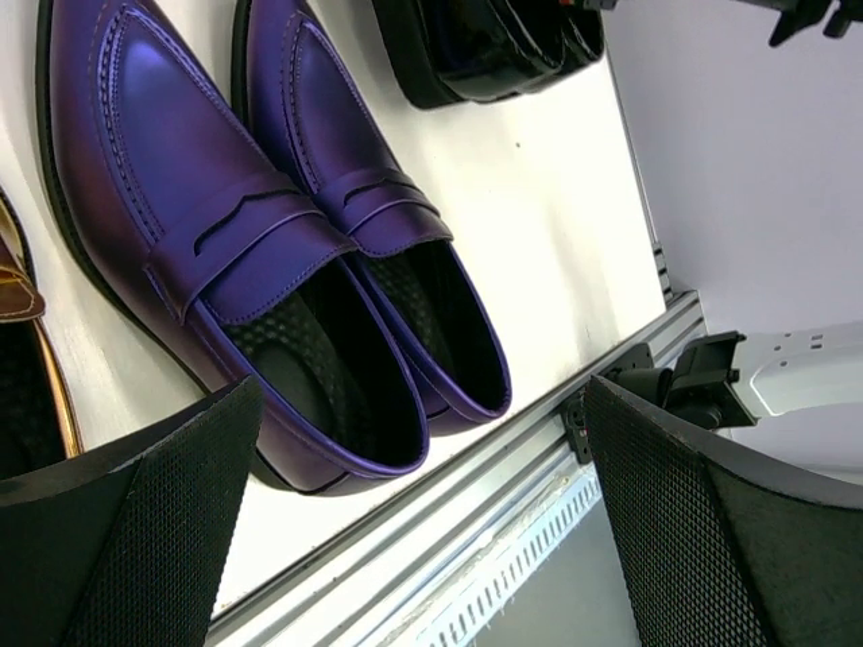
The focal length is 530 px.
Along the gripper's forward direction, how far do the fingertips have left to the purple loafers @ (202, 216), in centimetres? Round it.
Roughly 11 centimetres
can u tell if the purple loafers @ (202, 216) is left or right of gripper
Left
